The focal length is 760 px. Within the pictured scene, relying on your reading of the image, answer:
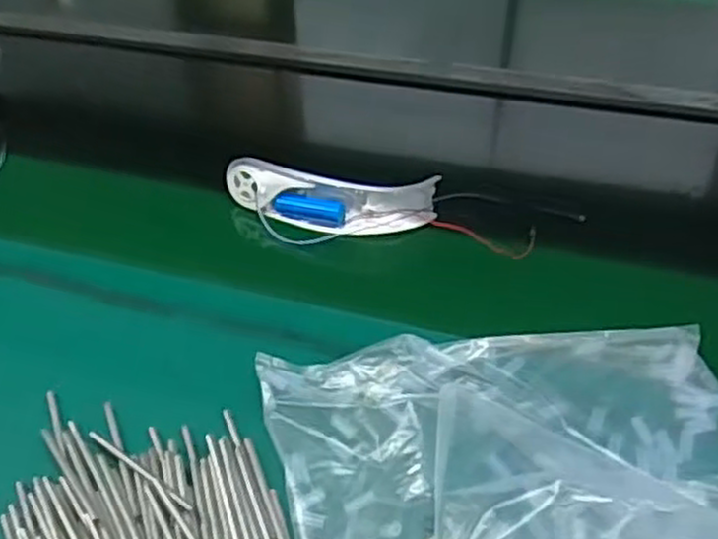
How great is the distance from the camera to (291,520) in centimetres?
46.9

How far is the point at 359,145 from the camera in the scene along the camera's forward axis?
2069 millimetres

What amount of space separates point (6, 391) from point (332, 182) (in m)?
0.319

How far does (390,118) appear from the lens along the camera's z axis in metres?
2.027

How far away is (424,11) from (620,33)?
0.454 meters

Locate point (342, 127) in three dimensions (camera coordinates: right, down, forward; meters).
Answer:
(-0.046, -0.383, 2.048)

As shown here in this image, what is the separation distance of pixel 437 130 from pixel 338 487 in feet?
5.362

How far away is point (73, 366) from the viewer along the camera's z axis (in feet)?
1.908

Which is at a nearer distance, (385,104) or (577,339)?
(577,339)

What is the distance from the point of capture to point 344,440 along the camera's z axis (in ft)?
1.697

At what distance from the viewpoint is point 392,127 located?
2.035m

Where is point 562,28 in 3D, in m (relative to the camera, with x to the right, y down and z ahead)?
(0.475, -0.563, 1.785)

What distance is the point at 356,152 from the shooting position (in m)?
2.081

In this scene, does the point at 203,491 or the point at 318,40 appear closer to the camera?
the point at 203,491

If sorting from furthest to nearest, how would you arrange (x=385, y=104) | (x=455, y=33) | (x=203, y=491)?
1. (x=385, y=104)
2. (x=455, y=33)
3. (x=203, y=491)

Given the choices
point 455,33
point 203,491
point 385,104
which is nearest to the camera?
point 203,491

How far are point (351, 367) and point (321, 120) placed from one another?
1574 millimetres

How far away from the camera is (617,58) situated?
5.741 ft

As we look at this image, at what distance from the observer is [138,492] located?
18.89 inches

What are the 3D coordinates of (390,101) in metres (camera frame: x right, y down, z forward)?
(0.083, -0.445, 2.007)

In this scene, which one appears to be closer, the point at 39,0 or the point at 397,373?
the point at 397,373

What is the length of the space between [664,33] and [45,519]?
5.224 ft

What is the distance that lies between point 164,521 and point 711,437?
1.171 feet
